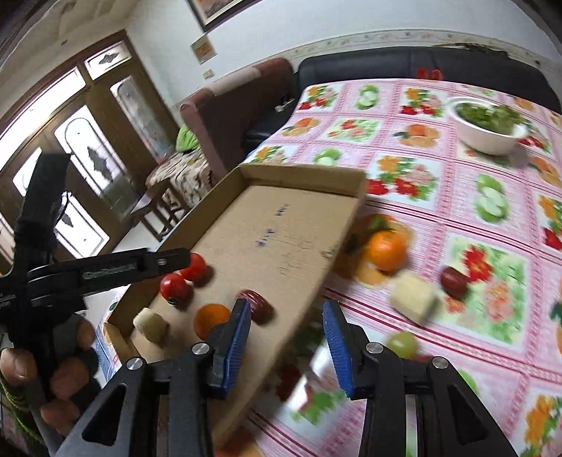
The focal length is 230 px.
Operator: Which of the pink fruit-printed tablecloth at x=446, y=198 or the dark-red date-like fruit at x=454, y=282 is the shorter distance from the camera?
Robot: dark-red date-like fruit
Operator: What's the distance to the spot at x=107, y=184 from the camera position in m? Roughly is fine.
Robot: 2.26
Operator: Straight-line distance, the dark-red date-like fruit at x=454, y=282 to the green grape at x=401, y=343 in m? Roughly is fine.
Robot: 0.07
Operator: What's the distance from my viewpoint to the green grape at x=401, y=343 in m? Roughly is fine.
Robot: 0.12
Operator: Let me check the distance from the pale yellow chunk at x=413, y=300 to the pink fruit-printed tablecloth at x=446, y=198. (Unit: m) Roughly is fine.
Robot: 0.15
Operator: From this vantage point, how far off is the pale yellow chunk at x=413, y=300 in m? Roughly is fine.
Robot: 0.13
